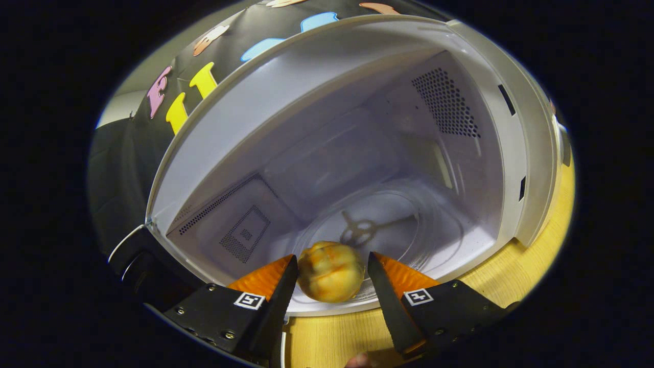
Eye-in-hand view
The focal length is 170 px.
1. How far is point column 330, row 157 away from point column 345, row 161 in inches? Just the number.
1.0
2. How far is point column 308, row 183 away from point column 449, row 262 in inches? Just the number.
9.7
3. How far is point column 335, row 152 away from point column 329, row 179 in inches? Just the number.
2.2
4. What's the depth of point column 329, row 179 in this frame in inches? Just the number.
11.2
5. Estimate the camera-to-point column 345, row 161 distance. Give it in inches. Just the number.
10.7
